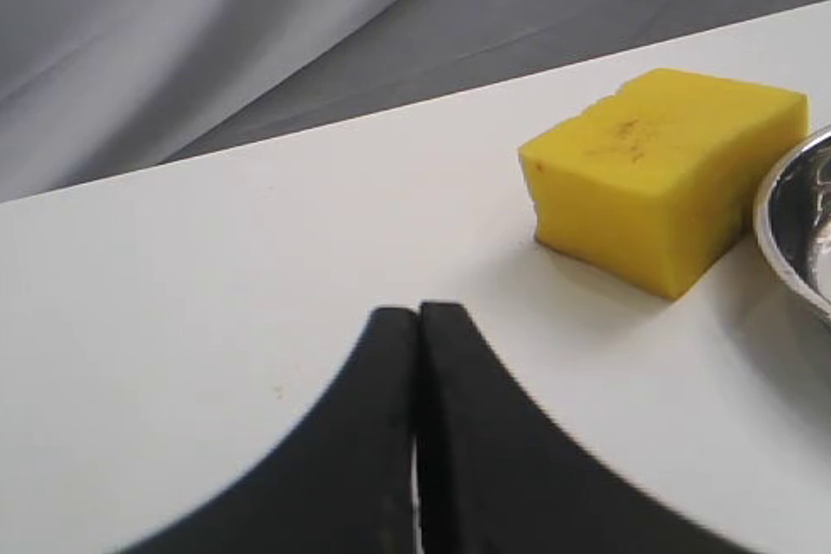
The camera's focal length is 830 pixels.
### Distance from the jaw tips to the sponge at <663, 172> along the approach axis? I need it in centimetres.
26.9

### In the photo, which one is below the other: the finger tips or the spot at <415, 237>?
the finger tips

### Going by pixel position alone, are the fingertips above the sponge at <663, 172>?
no

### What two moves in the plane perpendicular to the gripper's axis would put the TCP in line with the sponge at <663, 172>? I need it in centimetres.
right by 11.7 and down by 6.5

